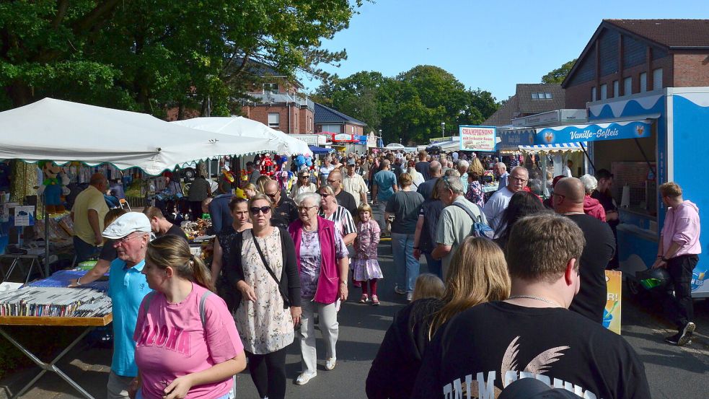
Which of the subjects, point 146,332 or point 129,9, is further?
point 129,9

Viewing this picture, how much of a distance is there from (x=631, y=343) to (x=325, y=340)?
11.4ft

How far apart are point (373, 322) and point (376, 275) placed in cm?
86

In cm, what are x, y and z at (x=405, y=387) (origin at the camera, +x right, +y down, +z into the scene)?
(22, 80, 256)

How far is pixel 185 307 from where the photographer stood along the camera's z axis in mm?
3008

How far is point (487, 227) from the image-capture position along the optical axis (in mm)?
5820

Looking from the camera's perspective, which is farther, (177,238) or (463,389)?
(177,238)

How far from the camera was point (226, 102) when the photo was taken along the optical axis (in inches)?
896

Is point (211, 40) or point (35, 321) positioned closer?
point (35, 321)

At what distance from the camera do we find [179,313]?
9.84 ft

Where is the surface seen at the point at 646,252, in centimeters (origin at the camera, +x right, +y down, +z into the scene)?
(375, 68, 773)

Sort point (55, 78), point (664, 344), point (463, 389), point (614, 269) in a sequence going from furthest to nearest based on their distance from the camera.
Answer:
point (55, 78), point (614, 269), point (664, 344), point (463, 389)

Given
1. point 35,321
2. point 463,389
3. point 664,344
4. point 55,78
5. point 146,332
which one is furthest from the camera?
point 55,78

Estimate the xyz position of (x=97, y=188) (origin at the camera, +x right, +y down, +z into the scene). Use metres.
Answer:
(-3.34, -0.14, 7.83)

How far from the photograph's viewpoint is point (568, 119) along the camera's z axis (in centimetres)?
1259

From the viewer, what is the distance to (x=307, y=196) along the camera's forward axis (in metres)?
5.36

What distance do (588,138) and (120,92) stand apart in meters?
11.8

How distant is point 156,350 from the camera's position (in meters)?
2.97

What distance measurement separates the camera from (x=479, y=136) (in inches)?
570

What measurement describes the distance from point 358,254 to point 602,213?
316 centimetres

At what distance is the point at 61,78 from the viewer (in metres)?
13.1

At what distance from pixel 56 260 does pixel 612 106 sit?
8333mm

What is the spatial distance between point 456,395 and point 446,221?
14.3 ft
